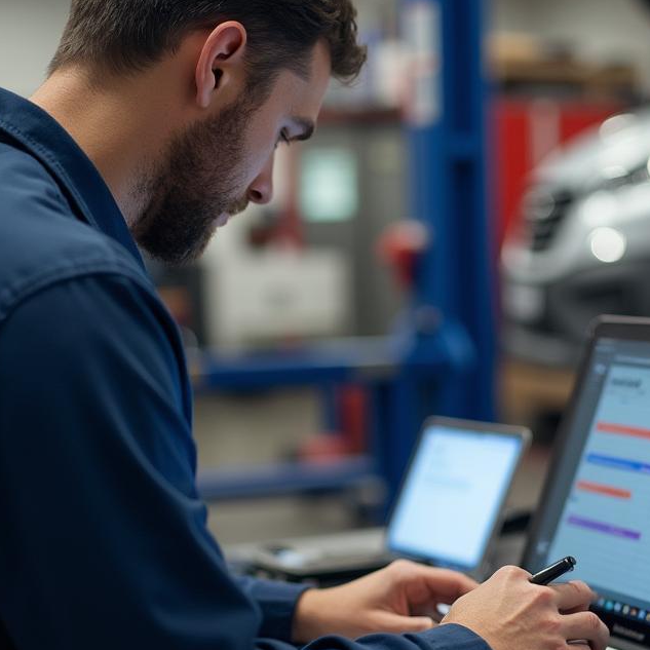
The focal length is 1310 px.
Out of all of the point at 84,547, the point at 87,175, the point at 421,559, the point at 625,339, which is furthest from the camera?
the point at 421,559

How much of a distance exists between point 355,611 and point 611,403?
324 mm

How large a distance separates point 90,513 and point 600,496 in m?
0.62

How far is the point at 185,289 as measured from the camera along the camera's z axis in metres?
8.78

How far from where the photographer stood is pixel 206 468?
21.7ft

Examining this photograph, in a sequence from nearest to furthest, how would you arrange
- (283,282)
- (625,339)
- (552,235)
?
1. (625,339)
2. (552,235)
3. (283,282)

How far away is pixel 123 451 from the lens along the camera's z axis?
0.79 metres

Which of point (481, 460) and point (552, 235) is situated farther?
point (552, 235)

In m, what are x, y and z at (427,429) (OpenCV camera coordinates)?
(0.14, 0.14, 1.73)

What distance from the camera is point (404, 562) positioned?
50.2 inches

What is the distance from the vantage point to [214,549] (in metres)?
0.85

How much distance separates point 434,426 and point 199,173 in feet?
2.28

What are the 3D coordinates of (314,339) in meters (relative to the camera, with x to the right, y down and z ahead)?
(-0.05, 0.08, 7.00)

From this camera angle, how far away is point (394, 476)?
4.50m

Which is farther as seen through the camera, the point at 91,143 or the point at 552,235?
the point at 552,235

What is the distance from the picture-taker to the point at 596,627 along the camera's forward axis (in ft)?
3.35

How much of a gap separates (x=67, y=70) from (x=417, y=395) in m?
2.79

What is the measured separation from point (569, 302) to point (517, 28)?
721 cm

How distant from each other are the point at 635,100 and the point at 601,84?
11.2 inches

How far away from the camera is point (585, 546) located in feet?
4.09

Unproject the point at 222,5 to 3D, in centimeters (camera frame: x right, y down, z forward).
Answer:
(-8, -26, 108)

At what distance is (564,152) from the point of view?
8900mm

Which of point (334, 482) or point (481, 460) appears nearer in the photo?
point (481, 460)
